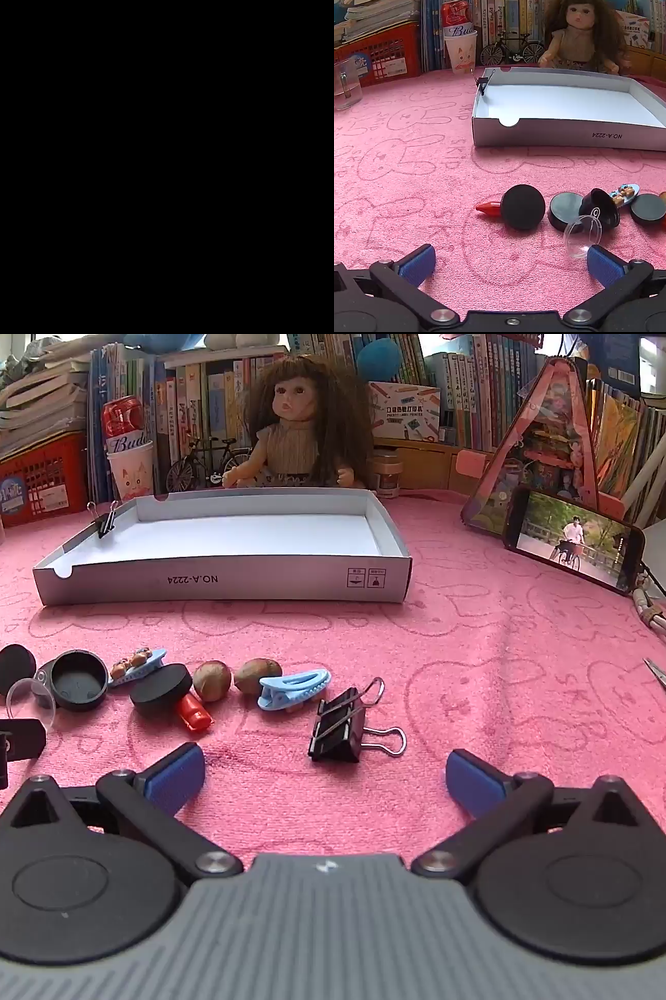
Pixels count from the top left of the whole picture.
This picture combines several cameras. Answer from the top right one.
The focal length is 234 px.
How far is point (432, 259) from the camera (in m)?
0.14
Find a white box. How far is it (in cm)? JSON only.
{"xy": [577, 137], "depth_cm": 24.3}
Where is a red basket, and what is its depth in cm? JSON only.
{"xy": [367, 60], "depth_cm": 45.8}
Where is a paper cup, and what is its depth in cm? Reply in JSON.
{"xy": [459, 41], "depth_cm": 42.6}
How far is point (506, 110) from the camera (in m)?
0.32
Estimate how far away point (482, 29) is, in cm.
48.8
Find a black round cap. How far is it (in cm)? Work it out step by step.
Location: (523, 207)
Edges: (511, 227), (534, 187)
Apparent size = √((534 − 511)² + (227 − 187)²) = 46 px
Physical size ≈ 3.4 cm
Depth = focal length × physical size ÷ apparent size = 234 × 3.4 ÷ 46 = 17.3 cm
